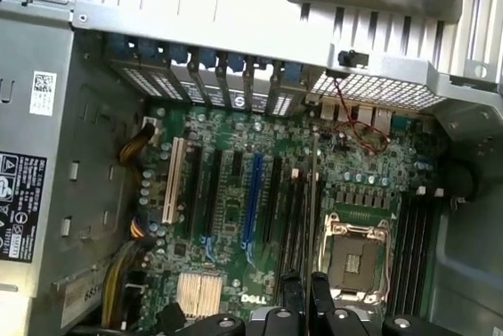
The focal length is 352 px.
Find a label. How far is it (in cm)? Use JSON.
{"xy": [14, 205], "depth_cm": 20.7}
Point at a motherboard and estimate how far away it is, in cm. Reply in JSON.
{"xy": [224, 139], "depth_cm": 36.5}
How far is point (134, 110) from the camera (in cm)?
33.4
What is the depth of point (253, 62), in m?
0.253
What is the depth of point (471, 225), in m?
0.336
